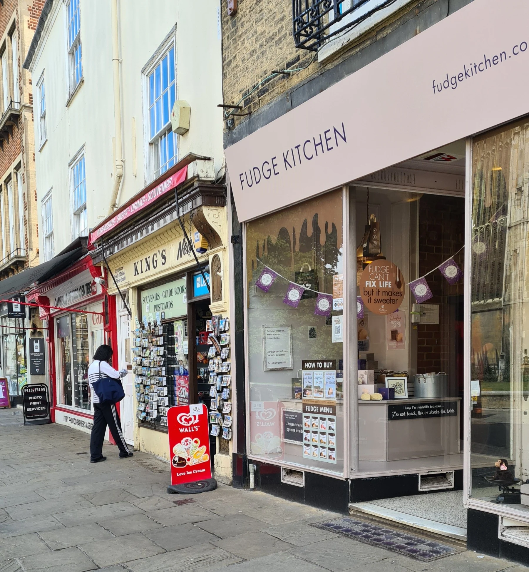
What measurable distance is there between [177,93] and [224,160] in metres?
1.91

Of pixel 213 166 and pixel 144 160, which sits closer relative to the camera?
pixel 213 166

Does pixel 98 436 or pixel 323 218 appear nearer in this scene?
pixel 323 218

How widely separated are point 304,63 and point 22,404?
14.8m

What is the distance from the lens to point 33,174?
18.8 metres

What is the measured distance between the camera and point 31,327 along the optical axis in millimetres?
18750

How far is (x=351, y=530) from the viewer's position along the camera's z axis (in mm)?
5402

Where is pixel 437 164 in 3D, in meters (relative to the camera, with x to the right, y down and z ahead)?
(1.69, -1.19, 6.17)

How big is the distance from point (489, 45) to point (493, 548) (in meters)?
3.47

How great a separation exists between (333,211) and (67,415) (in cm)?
1118

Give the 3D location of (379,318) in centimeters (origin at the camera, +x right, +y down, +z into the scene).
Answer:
(126, 36, 690)

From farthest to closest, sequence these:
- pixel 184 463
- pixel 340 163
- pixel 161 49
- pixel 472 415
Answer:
1. pixel 161 49
2. pixel 184 463
3. pixel 340 163
4. pixel 472 415

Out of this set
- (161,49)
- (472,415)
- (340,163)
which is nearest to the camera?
(472,415)

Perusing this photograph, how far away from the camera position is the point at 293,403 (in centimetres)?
721

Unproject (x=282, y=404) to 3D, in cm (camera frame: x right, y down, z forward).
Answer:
(21, 138, 734)

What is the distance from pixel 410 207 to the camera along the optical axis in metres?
6.83

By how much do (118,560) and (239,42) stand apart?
5761mm

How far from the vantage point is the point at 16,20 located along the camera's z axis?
63.8 feet

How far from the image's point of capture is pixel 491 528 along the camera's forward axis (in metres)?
4.42

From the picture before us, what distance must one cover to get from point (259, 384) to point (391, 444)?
1811mm

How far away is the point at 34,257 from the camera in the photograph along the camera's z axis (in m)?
18.3

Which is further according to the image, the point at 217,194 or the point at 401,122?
the point at 217,194

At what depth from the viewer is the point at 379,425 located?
6.36 m
